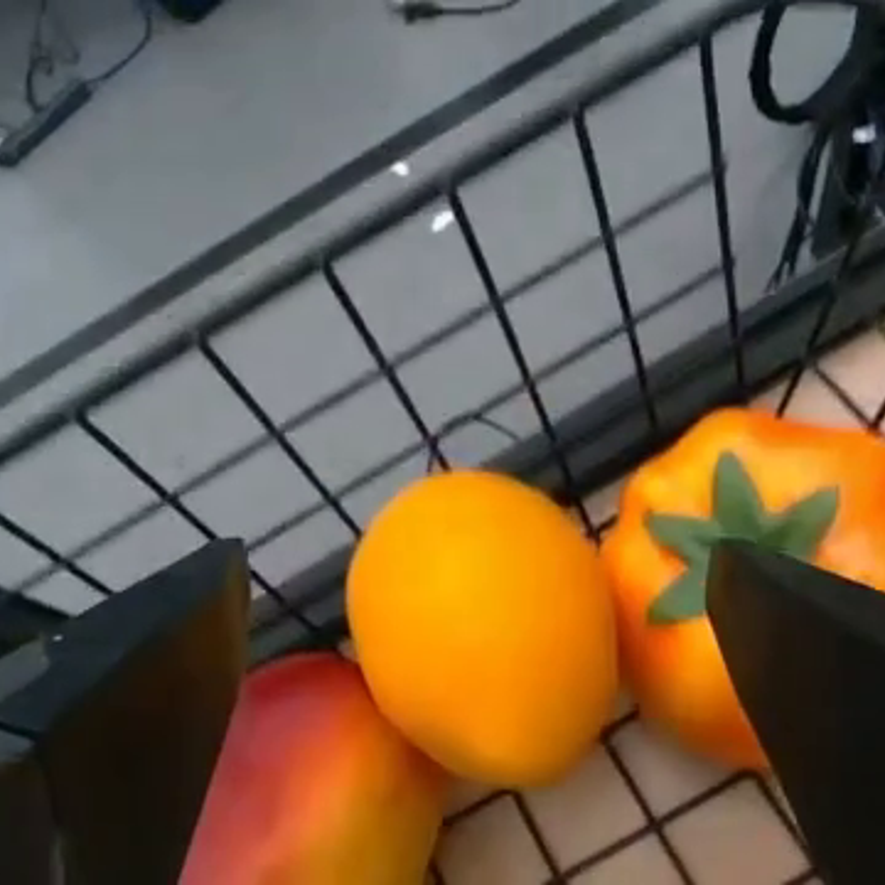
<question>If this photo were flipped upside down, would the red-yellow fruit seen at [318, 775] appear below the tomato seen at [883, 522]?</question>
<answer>no</answer>
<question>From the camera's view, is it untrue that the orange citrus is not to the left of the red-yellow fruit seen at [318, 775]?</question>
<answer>no</answer>
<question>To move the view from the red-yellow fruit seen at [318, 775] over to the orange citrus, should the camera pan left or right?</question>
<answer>right</answer>
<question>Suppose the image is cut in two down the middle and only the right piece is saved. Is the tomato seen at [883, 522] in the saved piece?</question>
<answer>yes</answer>
